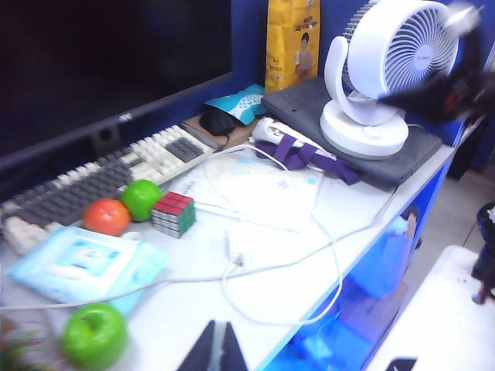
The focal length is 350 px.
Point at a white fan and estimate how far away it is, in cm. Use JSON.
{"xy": [394, 42], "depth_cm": 64.4}
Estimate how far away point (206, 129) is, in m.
0.952
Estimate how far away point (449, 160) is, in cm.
96.9
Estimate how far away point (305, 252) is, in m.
0.645
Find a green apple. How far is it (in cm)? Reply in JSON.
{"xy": [95, 335], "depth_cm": 44.2}
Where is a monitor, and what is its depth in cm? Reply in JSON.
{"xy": [88, 66], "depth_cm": 58.6}
